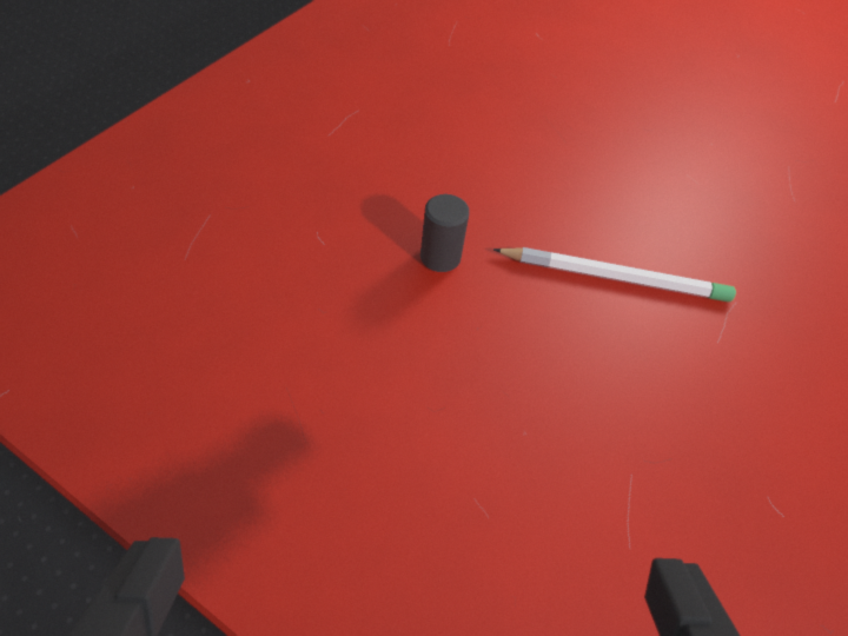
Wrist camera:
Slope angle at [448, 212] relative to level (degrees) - 0°
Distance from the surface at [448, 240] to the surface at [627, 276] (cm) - 9.7 centimetres
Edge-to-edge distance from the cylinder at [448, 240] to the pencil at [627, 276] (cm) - 1.7 centimetres
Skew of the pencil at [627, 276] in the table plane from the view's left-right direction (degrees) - 11°
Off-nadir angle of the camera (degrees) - 35°
